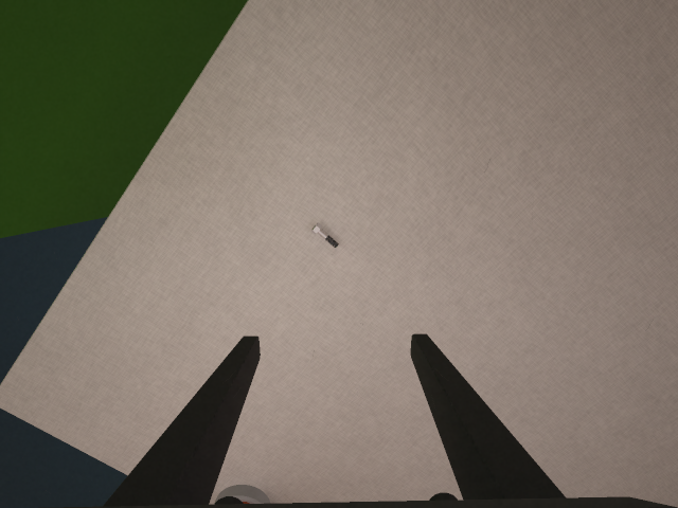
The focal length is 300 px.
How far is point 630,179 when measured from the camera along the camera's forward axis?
364mm

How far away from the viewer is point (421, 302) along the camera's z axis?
1.314 feet

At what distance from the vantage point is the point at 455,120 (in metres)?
0.342

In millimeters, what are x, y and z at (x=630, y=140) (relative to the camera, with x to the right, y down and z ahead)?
(343, -134, 352)

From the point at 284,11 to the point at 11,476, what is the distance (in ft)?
7.631

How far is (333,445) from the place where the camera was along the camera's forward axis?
18.14 inches

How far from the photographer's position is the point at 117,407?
43.4 cm

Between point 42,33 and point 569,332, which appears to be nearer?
point 569,332

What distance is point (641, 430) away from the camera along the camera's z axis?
46.6cm

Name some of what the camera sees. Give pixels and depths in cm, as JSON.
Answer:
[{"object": "bolt", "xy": [324, 235], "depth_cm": 36.3}]

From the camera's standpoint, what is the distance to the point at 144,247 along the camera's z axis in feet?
1.222

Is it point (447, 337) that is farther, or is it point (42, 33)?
point (42, 33)

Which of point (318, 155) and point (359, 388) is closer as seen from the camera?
point (318, 155)

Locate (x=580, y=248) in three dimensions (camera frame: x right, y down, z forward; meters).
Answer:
(0.311, -0.008, 0.386)

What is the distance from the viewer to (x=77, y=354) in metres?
0.410

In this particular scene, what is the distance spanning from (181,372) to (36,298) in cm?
127.6

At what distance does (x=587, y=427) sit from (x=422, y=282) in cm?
36.6

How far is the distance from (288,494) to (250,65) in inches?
24.32
